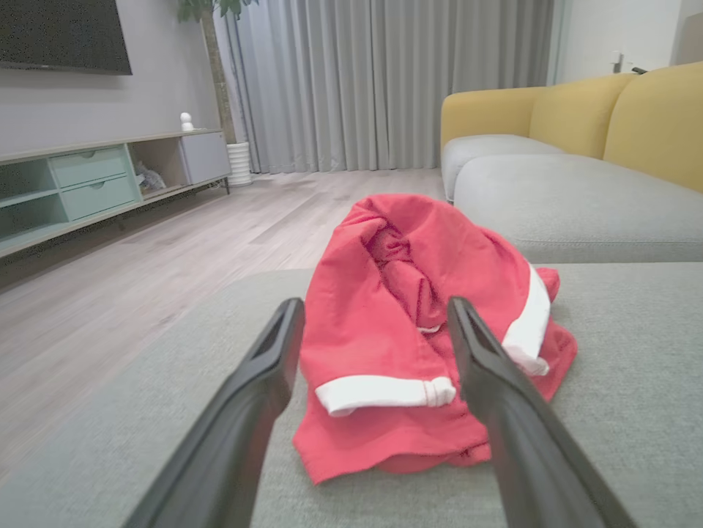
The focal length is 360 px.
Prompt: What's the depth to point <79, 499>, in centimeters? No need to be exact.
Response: 20 cm.

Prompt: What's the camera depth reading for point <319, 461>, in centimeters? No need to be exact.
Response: 19 cm.

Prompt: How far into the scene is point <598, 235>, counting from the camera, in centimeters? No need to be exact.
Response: 62 cm.

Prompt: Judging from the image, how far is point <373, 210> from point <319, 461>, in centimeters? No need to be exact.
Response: 19 cm.

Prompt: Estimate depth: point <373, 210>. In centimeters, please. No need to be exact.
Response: 29 cm.

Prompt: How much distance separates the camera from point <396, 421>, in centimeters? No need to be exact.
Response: 20 cm.

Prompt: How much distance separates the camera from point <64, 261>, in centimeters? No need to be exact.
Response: 175 cm.

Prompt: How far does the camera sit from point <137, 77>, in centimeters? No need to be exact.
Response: 245 cm.

